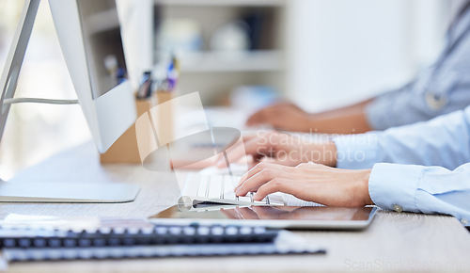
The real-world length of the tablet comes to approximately 22.9 cm.
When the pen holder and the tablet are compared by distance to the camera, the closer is the tablet.
